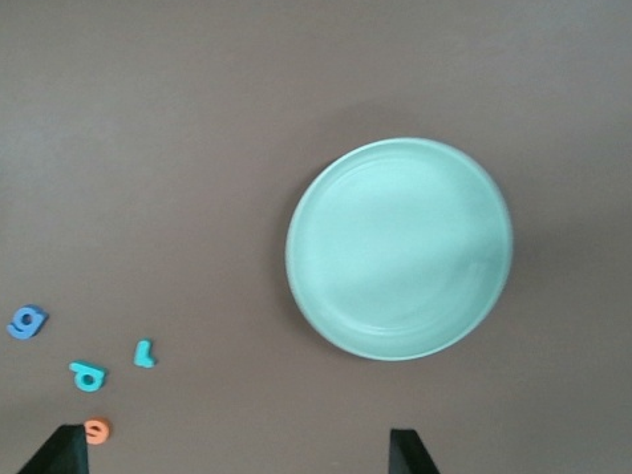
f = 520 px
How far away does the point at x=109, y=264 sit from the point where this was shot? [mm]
Its depth is about 458 mm.
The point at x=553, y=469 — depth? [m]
The depth is 0.539 m.
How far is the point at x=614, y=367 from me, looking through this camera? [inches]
Its depth is about 20.7 in.
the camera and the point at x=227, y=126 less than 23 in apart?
Yes.
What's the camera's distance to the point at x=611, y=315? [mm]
Somewhere near 517 mm.
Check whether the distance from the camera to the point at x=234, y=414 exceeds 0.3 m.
Yes.
